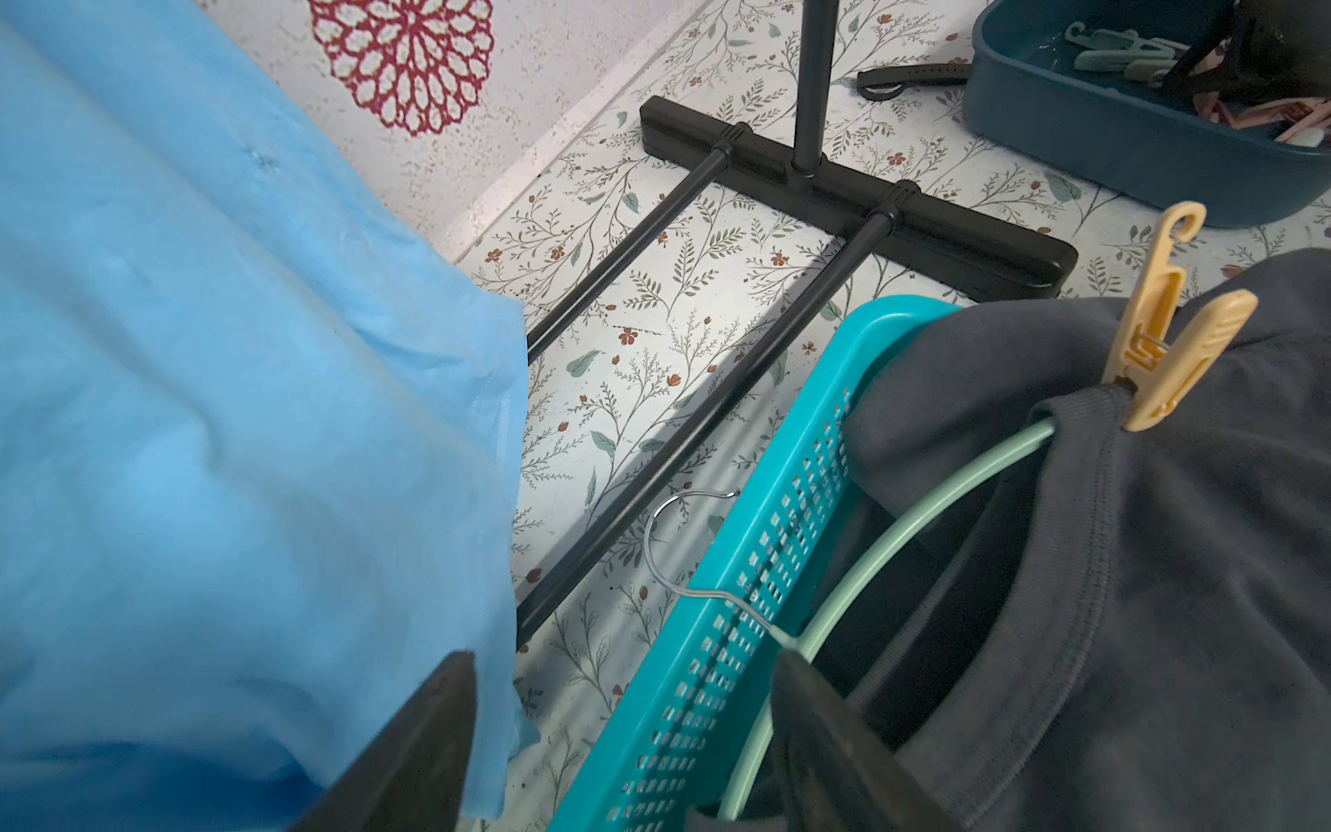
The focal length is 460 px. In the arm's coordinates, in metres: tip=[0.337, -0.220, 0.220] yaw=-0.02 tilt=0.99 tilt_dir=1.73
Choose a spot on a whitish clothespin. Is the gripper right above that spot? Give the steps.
Whitish clothespin: pixel (1162, 368)
Spot straight below the gripper: (715, 678)
Error right in the image ≈ 0.166 m
Error up in the image ≈ 0.084 m
Image right, in the arm's axes = (cos(yaw), sin(yaw)) = (cos(-0.02), sin(-0.02)) = (1.000, -0.020)
Image up, in the arm's axes = (-sin(yaw), cos(yaw)) = (0.020, 1.000)
Move = error right * image right + error up * image up = 0.166 * (1.000, -0.020) + 0.084 * (0.020, 1.000) = (0.168, 0.081) m
Target = tip + move = (0.337, -0.220) + (0.168, 0.081) = (0.505, -0.139) m
Length of the move = sqrt(0.168^2 + 0.081^2) = 0.187 m
Lined up (within 0.02 m)? 0.187 >= 0.02, so no
